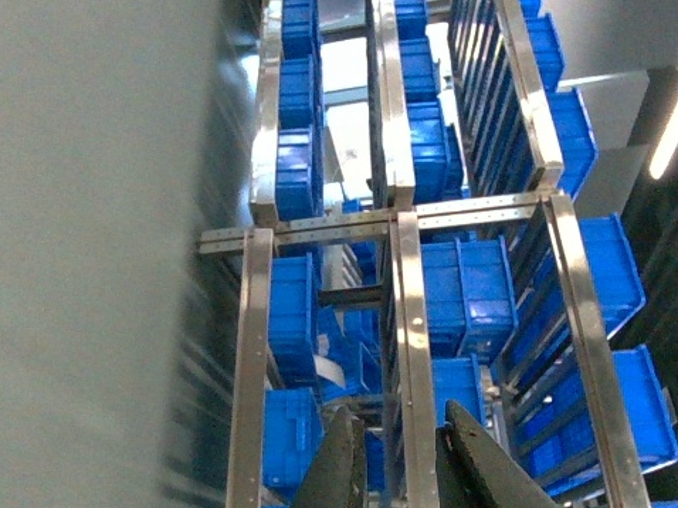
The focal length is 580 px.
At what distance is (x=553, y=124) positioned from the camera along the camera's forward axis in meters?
2.13

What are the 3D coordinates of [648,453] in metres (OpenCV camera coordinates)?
(0.882, 0.568, 1.569)

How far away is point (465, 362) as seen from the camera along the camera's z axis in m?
1.76

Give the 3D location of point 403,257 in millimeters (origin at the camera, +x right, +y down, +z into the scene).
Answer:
(225, 14, 1987)

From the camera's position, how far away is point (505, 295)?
6.190 ft

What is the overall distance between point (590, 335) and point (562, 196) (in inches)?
20.89

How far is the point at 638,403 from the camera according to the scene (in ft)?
5.40

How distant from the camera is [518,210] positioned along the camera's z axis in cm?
208.7

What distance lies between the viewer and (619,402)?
1.60 metres

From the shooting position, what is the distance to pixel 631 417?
1627mm

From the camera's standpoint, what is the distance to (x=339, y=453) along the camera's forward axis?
0.08 m

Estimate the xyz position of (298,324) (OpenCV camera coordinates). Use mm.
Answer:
(-138, 241, 1929)

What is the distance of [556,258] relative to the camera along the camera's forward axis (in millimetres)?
1901
